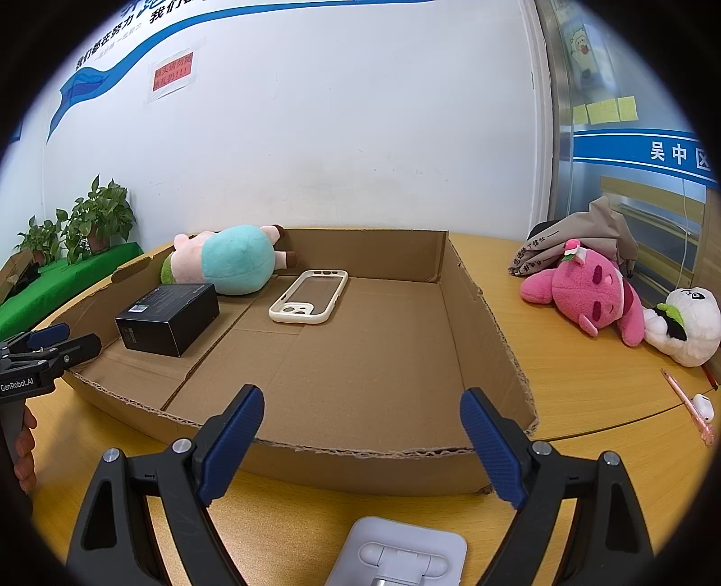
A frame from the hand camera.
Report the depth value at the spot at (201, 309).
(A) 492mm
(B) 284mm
B
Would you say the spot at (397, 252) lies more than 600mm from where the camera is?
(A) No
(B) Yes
A
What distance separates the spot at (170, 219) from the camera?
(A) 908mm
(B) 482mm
A
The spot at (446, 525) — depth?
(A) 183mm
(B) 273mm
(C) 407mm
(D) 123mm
D
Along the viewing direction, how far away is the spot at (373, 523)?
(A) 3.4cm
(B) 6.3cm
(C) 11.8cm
C
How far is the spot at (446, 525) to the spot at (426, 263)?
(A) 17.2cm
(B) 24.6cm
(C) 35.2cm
C
